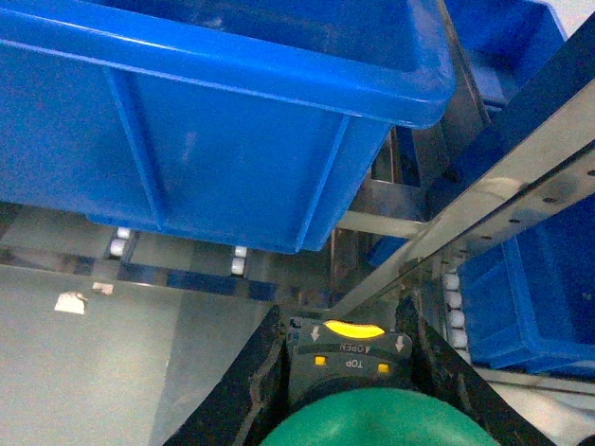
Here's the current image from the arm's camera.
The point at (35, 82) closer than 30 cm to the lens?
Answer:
Yes.
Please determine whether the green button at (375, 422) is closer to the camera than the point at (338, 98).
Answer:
Yes.
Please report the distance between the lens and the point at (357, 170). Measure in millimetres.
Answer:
205 mm.
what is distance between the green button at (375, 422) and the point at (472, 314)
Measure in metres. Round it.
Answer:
0.66 m.
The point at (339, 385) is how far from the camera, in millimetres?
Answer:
79 mm.
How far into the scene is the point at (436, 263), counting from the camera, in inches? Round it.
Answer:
21 in.
